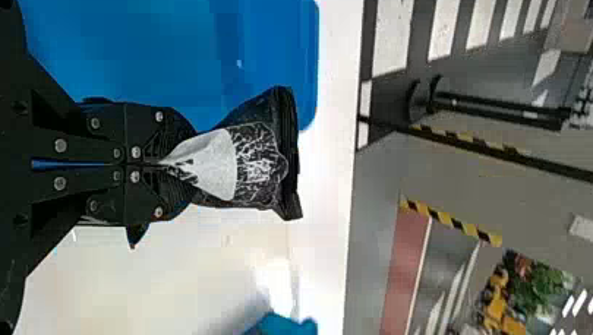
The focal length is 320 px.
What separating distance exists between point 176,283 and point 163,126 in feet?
0.872

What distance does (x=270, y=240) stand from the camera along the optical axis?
0.460m

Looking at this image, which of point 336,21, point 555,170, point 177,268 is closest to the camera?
point 177,268

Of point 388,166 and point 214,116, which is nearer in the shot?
point 214,116

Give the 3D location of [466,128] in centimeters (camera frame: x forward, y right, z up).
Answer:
(232.7, 125.6, 29.4)

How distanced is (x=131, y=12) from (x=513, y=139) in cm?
248.3

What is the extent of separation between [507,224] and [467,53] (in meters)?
1.591

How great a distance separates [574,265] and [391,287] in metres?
1.711

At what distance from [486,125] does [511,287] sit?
9084 mm

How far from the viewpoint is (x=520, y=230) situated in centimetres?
210.0

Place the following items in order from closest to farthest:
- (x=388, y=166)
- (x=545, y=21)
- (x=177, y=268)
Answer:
(x=177, y=268)
(x=388, y=166)
(x=545, y=21)

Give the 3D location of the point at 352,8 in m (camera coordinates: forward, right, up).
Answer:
(0.426, 0.075, 0.218)

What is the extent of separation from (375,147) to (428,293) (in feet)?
10.797

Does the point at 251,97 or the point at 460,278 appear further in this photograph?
the point at 460,278

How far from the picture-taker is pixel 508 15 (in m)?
3.337

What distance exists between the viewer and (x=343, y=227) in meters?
0.599

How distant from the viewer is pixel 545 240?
201.0 cm

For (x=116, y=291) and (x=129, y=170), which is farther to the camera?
(x=116, y=291)

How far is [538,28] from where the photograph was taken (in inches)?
174.16

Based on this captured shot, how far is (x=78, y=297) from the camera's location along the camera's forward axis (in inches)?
11.35

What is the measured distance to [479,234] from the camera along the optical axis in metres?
2.311

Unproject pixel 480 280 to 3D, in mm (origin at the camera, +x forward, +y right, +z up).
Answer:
(7824, 4579, -2806)

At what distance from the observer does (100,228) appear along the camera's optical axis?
283 millimetres
